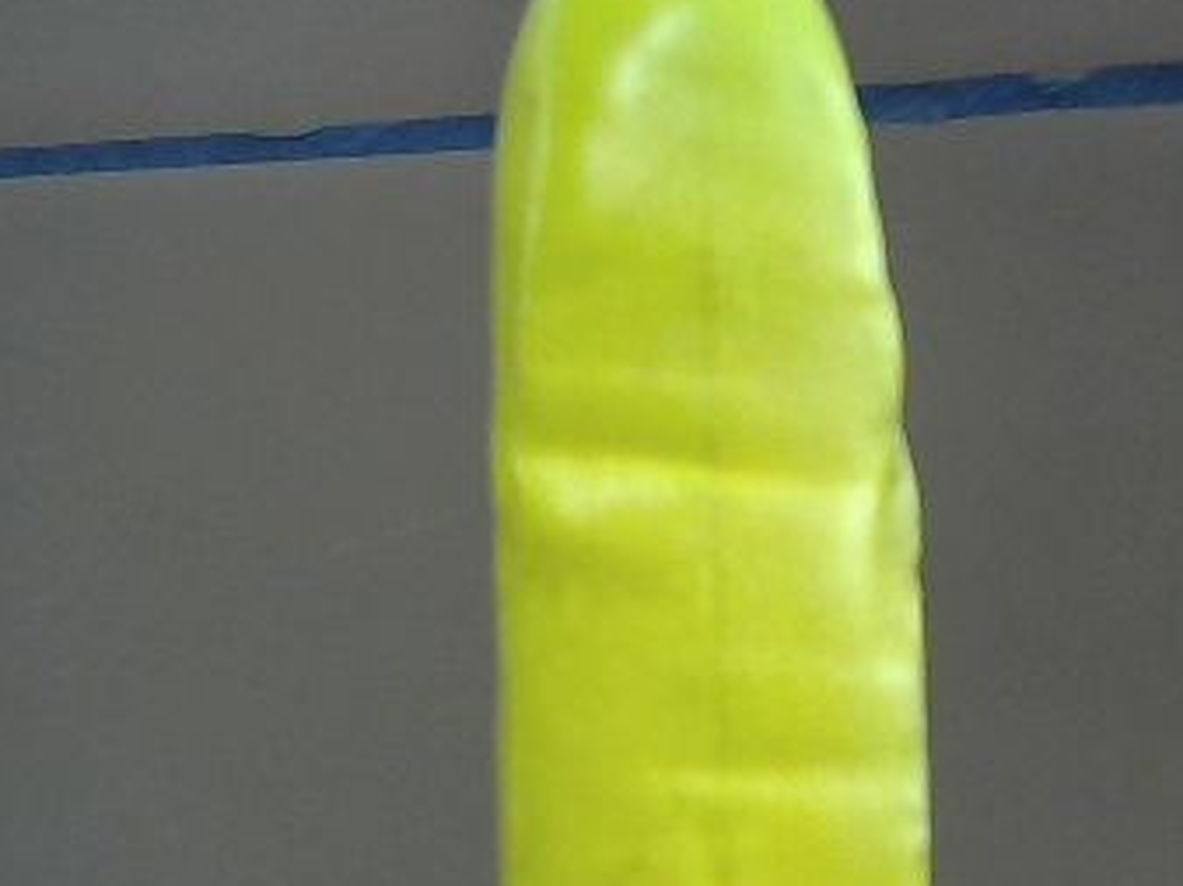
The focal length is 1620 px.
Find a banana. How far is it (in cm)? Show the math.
Position in the image: (712, 737)
Edge pixels: (499, 548), (919, 542)
Size in the image = √((919 − 499)² + (548 − 542)²) = 420 px
Real size ≈ 3.1 cm
Depth = focal length × real size ÷ size in the image = 1620 × 3.1 ÷ 420 = 12.0 cm
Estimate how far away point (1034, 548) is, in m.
0.40
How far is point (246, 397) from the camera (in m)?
0.50
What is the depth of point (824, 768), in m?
0.11
